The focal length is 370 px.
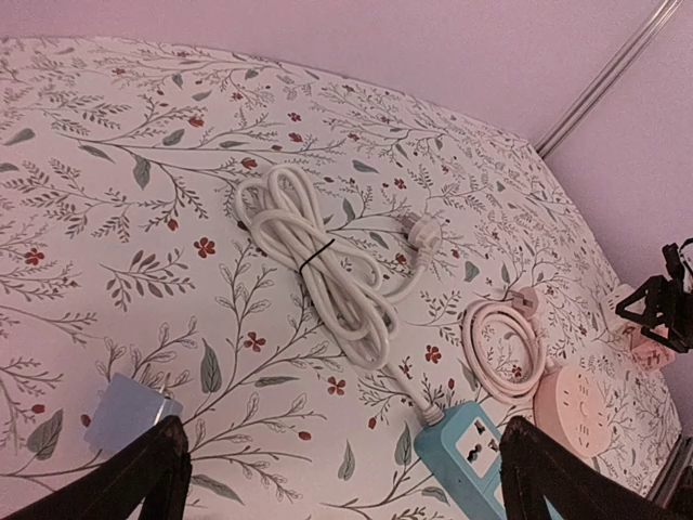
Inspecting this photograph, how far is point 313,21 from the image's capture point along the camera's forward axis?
435 mm

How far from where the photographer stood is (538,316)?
0.36 metres

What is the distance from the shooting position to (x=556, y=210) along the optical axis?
0.59 m

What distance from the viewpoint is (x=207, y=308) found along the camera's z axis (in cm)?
23.2

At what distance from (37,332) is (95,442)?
0.281 ft

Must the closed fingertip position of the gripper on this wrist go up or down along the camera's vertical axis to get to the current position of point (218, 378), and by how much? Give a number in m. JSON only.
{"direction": "down", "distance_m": 0.023}

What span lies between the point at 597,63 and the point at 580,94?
0.09 meters

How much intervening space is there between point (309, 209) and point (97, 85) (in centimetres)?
27.2

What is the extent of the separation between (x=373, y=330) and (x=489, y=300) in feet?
0.56

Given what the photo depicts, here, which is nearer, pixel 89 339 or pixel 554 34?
pixel 89 339

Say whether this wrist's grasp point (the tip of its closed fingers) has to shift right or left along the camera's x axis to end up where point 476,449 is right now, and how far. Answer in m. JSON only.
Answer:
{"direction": "right", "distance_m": 0.093}

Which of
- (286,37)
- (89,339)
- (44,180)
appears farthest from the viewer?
(286,37)

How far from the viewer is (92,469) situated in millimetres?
144

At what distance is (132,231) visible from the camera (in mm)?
237

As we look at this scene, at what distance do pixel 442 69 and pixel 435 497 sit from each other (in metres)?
0.60

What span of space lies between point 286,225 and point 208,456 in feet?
0.55

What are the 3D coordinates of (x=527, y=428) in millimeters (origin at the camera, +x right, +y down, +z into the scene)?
(49, 46, 81)

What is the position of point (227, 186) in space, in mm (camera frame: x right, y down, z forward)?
(-98, -57, 299)

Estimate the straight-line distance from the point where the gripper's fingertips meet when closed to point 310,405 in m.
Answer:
0.14

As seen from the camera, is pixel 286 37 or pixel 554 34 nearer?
pixel 286 37

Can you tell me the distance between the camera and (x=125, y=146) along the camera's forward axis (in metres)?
0.28

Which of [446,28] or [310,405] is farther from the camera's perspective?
[446,28]

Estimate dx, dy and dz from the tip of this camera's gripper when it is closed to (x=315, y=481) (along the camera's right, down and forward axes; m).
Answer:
(-0.017, 0.085, 0.102)

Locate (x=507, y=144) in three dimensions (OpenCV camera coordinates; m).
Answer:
(0.329, -0.220, 0.669)

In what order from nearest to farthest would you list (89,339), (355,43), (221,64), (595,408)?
1. (89,339)
2. (595,408)
3. (221,64)
4. (355,43)

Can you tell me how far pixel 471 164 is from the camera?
529 millimetres

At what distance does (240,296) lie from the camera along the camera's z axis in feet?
0.81
